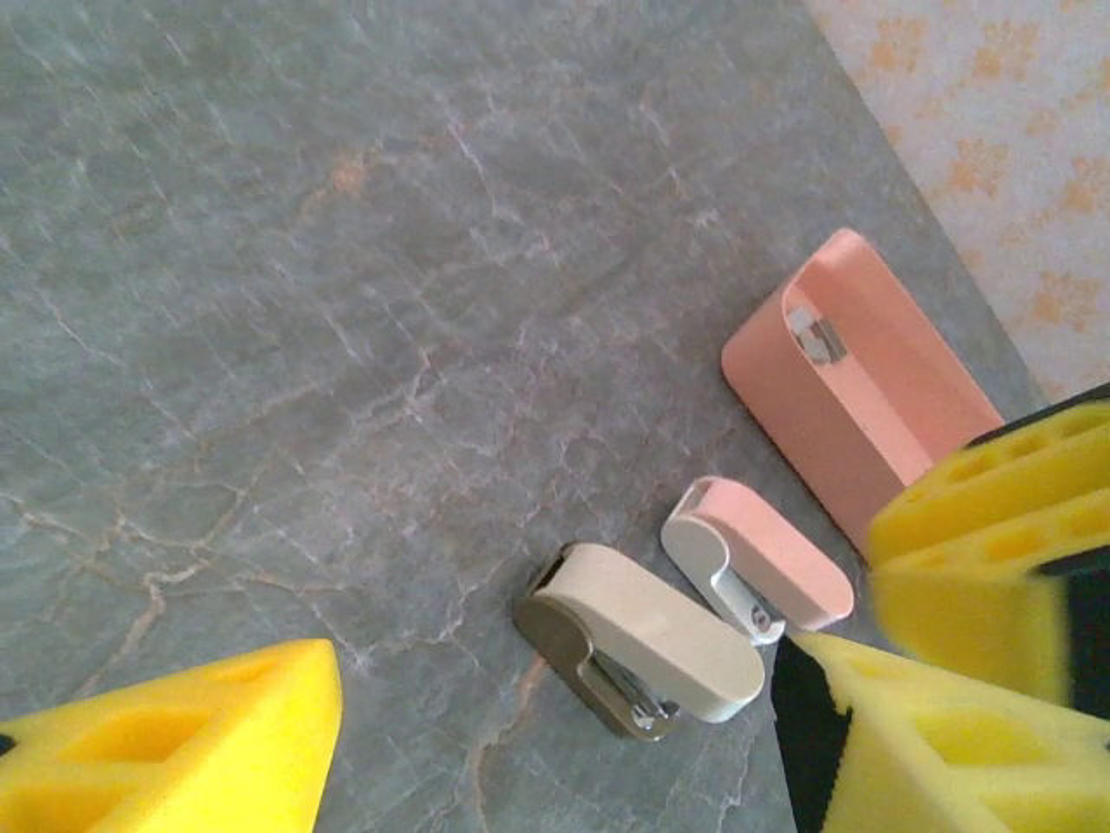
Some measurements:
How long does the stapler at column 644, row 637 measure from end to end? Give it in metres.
0.063 metres
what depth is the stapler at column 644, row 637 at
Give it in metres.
0.185 metres
